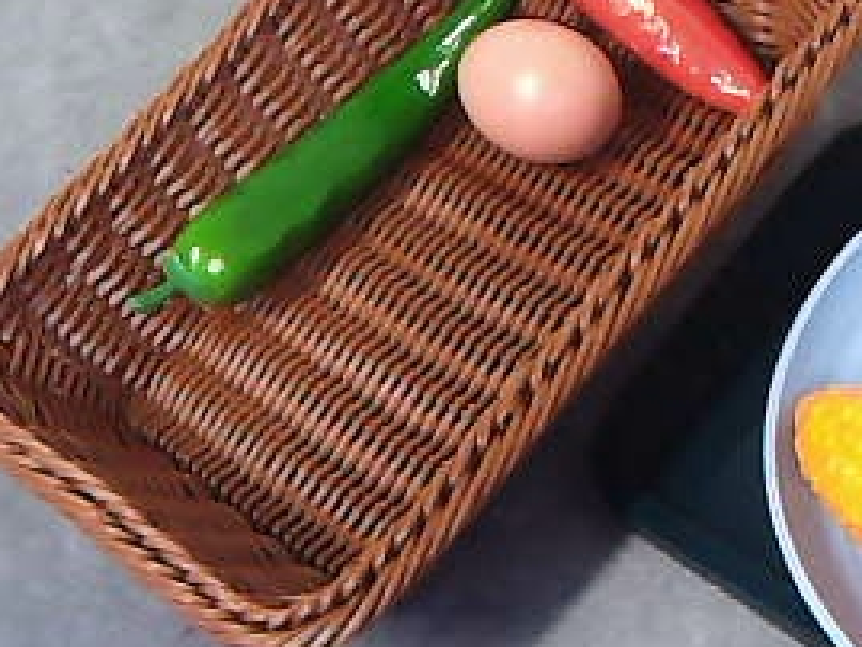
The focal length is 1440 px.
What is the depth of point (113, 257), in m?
0.481
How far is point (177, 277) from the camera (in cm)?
46.8
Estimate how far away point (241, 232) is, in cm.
46.7
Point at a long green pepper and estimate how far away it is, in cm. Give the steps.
Position in the image: (241, 238)
Endpoints: (327, 113), (380, 178)
Size in pixels = √((380 - 327)² + (178 - 113)²) = 84 px
Physical size ≈ 2.7 cm
Distance from the camera = focal length · physical size / size in pixels = 1440 · 2.7 / 84 = 46.3 cm
